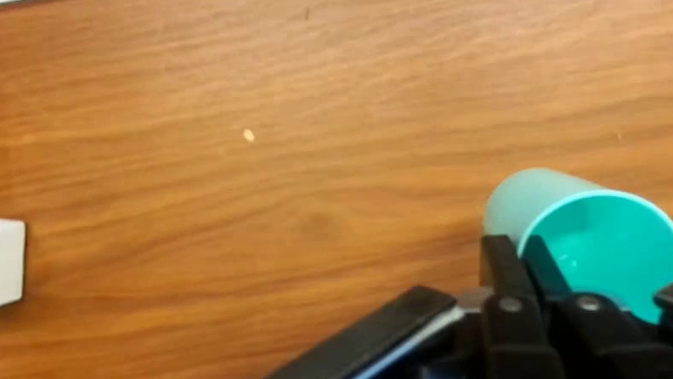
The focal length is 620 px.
Operator: Check: the spot at pixel column 53, row 73 nearer than 70 cm to camera?
Robot: Yes.
Operator: Measure how much further back the spot at pixel column 417, row 90 is relative to the spot at pixel column 607, row 302.
Robot: I'd say 17.2 cm.
Operator: Give me the range from the camera to the spot at pixel column 396, row 75.
Robot: Estimated at 29.5 cm.
